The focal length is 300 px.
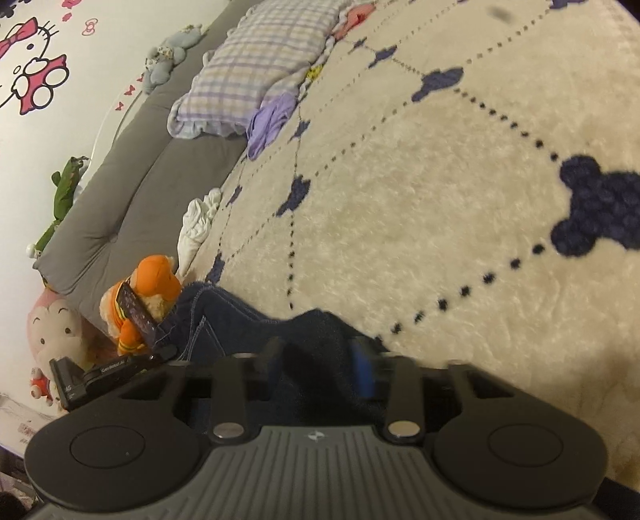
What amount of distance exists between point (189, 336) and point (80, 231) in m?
0.65

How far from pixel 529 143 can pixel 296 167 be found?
0.31 metres

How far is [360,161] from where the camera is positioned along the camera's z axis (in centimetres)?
26.3

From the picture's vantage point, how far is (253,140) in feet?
2.11

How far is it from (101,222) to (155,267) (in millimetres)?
431

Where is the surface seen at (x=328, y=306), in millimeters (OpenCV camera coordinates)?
(8, 24, 204)

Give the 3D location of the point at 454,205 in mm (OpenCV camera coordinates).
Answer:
(81, -39, 159)

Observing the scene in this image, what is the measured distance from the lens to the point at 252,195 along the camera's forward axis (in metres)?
0.50

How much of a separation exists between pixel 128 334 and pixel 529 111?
2.170ft

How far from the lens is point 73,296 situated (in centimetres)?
66.6

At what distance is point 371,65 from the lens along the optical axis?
0.38 meters

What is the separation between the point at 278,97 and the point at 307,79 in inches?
3.96

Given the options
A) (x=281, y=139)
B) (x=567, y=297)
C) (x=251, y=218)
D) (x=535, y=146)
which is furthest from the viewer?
(x=281, y=139)

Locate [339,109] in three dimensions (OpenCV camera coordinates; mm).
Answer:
(33, -234, 383)

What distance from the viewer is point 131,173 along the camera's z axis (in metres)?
0.71

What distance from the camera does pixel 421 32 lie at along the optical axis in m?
0.31

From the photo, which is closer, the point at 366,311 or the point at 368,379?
the point at 368,379

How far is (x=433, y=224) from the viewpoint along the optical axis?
0.17 meters

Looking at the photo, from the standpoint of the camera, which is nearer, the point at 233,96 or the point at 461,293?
the point at 461,293

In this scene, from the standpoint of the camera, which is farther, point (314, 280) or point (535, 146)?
point (314, 280)

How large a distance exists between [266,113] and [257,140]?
7.1 centimetres

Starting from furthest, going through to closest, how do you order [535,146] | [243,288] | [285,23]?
[285,23], [243,288], [535,146]

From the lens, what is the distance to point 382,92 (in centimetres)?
30.4
